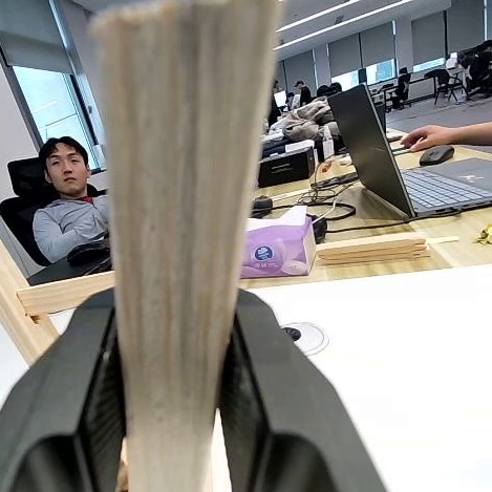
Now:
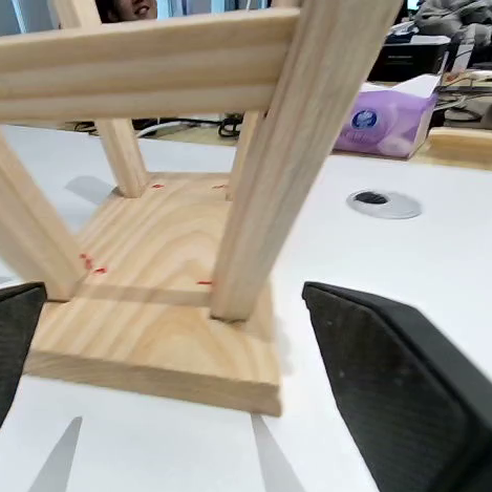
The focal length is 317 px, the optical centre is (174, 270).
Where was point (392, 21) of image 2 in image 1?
moved
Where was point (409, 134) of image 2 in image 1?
[300, 258]
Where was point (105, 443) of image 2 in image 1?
out of view
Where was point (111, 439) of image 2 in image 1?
out of view
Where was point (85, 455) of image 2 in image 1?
out of view
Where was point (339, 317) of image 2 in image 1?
on the gripper
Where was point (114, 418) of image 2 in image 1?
out of view
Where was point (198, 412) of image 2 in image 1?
out of view
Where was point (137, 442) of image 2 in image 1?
out of view
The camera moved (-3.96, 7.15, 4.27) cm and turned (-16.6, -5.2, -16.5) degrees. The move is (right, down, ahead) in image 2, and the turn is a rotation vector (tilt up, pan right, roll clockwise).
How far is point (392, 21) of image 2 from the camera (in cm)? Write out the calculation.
Match in image 1: it moved, so can't triangulate
Estimated depth ≈ 7.5 cm
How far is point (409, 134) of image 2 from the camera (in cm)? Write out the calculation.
Match in image 1: (300, 258)
Lens distortion: small
Corrected for the turn = (300, 258) rotated by (16.6, 5.2, 16.5) degrees = (352, 206)
Disparity in y = 206 − 134 = 72 px
Pixels from centre = 206 − 270 = -64 px
Depth = (focal length × move down − pixels from centre × move ahead) ÷ disparity = (317 × 7.15 − (-64) × 4.27) ÷ 72 = (2266.55 − (-273.28)) ÷ 72 = 2539.83 ÷ 72 = 35.3 cm
